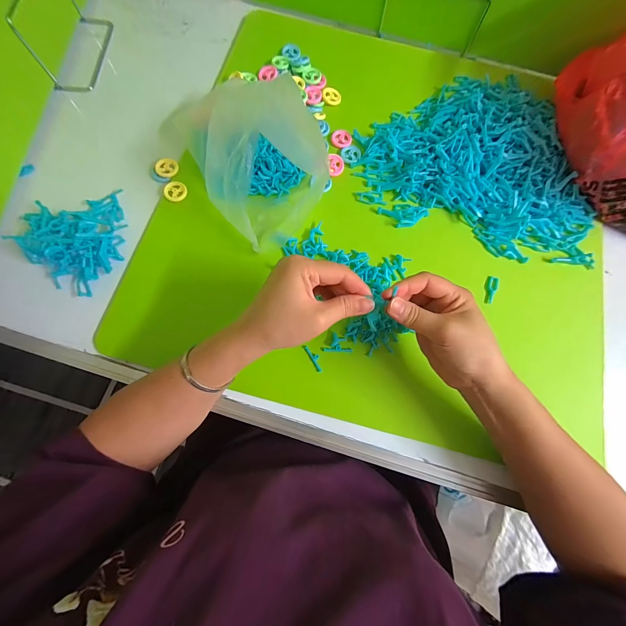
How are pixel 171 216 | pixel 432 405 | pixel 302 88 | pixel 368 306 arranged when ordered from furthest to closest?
pixel 302 88 > pixel 171 216 > pixel 432 405 > pixel 368 306

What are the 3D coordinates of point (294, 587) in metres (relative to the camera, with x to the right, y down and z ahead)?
(-0.012, 0.179, 0.189)

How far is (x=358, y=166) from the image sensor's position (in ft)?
1.342

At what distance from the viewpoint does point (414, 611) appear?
18.9 centimetres

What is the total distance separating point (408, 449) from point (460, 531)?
1.014ft

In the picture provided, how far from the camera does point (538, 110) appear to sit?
16.26 inches

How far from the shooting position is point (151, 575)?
0.577 feet

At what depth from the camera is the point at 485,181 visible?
1.279 ft

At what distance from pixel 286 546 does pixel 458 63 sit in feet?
2.248

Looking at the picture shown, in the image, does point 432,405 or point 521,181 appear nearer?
point 432,405

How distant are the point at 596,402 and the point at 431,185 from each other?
338 mm

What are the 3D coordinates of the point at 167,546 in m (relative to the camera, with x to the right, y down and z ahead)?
(-0.096, 0.154, 0.191)

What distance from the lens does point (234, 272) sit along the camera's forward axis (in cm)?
37.2

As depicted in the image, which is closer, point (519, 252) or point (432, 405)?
point (432, 405)

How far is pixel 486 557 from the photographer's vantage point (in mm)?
447

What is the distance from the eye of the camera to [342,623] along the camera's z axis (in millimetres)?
178

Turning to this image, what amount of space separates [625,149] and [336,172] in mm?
357

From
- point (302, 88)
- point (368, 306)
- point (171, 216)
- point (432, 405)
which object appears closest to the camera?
point (368, 306)

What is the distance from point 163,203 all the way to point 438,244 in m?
0.367

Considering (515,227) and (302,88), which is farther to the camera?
(302,88)

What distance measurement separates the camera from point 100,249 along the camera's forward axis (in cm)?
34.5

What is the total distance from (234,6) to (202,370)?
0.579 metres

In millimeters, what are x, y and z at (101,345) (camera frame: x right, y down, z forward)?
(-238, 37, 326)
